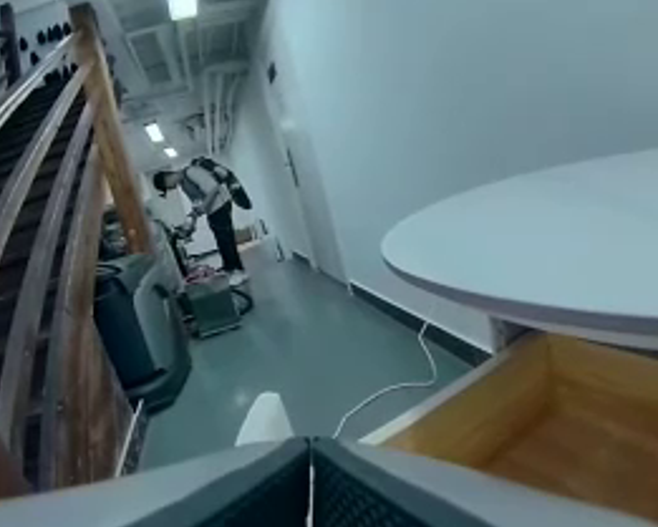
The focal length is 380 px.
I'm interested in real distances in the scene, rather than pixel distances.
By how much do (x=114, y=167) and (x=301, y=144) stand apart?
4.481 ft

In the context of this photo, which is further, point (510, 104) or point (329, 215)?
point (329, 215)

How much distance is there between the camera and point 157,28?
266.6cm

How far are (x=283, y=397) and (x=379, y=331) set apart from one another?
0.684m

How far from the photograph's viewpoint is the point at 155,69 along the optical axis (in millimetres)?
3501

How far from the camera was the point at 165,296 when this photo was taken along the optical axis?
205.0cm

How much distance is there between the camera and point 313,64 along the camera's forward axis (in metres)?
2.063

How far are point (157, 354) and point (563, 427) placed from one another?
1796mm

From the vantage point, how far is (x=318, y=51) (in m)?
1.928

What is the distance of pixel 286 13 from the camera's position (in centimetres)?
218.7

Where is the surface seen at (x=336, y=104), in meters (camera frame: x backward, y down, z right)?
(-1.966, -0.868, 0.045)

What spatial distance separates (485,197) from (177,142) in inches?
182.43

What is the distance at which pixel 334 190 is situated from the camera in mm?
2465

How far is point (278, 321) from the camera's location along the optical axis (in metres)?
2.644

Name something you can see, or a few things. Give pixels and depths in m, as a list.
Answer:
- open drawer (608, 429): 0.301 m

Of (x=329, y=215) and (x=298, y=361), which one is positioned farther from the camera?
(x=329, y=215)

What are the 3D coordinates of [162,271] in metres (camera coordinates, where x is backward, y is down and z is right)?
(-2.105, 0.048, -0.977)

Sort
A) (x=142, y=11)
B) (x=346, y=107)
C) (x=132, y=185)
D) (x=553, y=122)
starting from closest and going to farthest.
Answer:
(x=553, y=122)
(x=346, y=107)
(x=132, y=185)
(x=142, y=11)
